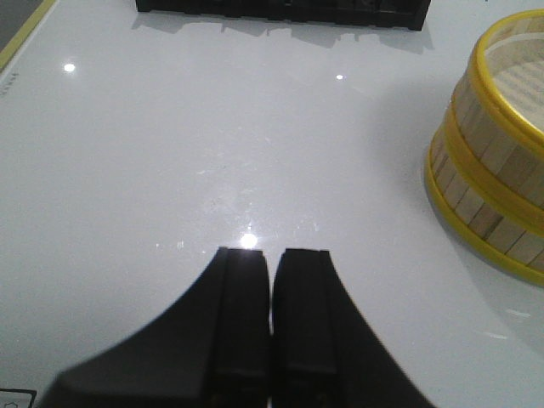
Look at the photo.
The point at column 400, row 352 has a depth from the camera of 31 cm.
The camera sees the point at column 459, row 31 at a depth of 59 cm.
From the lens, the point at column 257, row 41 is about 56 cm away.
